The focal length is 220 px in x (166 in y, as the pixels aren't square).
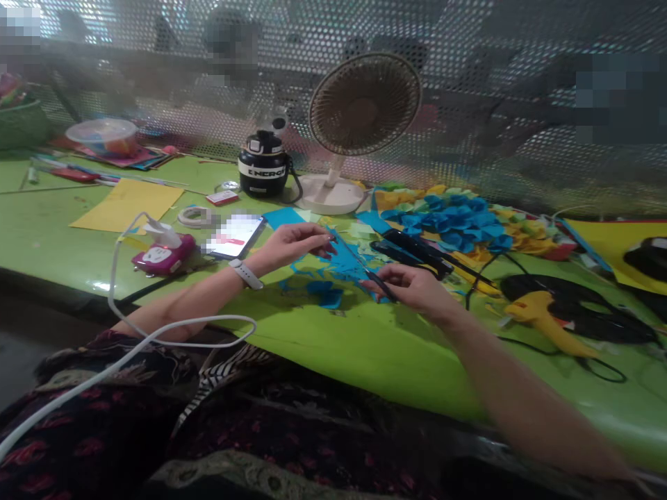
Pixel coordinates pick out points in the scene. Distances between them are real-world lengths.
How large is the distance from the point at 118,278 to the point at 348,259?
1.307ft

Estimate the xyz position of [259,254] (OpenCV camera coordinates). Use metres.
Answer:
(-0.098, 0.008, 0.274)

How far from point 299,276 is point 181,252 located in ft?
0.688

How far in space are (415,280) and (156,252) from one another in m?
0.384

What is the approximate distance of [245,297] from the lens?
31.6 centimetres

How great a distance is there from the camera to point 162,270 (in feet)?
0.953

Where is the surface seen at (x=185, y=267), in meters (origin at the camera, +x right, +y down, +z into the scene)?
(-0.244, 0.038, 0.313)

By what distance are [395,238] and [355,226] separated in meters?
0.107

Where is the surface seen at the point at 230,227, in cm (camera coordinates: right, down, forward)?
(-21.0, -6.1, 41.1)

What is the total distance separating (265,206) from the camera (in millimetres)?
499

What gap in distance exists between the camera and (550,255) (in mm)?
602

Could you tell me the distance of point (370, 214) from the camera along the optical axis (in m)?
0.574

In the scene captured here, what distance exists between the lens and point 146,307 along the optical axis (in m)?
0.219

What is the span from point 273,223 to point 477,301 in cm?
42.1

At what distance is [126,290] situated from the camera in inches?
10.36

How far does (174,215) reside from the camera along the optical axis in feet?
1.307

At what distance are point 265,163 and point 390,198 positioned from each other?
1.131 feet

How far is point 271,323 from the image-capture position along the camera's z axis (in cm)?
29.4
